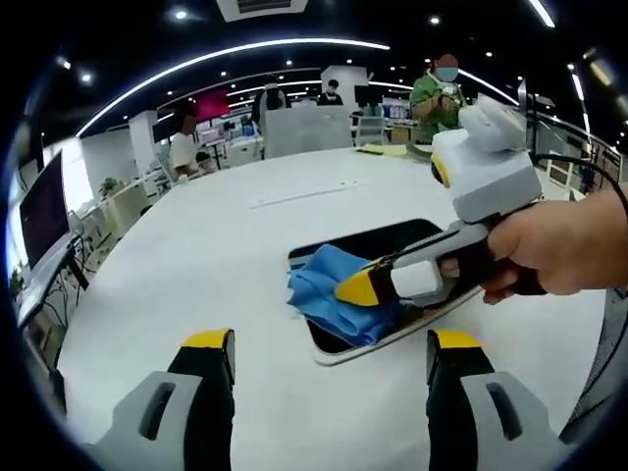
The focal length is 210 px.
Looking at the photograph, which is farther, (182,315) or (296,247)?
(296,247)

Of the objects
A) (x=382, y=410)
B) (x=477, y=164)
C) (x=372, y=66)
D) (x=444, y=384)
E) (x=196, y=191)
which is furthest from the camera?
(x=372, y=66)

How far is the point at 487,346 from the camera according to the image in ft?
0.43

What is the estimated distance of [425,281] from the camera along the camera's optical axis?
0.11m

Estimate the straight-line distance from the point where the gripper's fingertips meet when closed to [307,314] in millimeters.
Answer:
60

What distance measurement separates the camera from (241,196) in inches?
19.49

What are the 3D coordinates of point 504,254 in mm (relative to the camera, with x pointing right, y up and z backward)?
(102, -8, -86)

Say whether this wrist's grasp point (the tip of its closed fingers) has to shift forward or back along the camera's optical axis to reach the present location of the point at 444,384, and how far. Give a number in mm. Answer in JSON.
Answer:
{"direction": "back", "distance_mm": 62}

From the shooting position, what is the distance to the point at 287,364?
151 mm

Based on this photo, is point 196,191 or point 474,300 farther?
point 196,191

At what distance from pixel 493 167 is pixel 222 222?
16.76 inches

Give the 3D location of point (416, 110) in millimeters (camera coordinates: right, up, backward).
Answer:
(647, 930, -1173)

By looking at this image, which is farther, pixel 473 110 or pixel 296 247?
pixel 296 247

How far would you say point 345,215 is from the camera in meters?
0.36

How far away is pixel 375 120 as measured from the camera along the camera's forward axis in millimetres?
2580

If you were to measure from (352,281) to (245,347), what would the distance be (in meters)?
0.12

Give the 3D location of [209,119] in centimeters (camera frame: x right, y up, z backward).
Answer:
(-151.1, 157.6, -205.5)

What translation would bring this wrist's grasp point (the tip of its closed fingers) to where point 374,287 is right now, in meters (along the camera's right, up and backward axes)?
(0.038, 0.016, -0.022)

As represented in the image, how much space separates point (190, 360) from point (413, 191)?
47.7 cm

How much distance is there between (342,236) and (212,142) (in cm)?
280.8

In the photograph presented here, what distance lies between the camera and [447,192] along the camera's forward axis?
0.42 meters

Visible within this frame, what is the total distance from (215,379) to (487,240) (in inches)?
5.84

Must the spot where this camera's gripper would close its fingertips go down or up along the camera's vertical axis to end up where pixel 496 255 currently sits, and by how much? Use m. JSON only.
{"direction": "up", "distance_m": 0.042}

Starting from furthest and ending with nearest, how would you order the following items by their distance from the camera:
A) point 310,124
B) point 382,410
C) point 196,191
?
point 310,124 > point 196,191 > point 382,410

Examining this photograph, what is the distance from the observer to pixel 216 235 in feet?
1.13

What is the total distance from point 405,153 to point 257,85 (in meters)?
5.49

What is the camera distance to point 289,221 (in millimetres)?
359
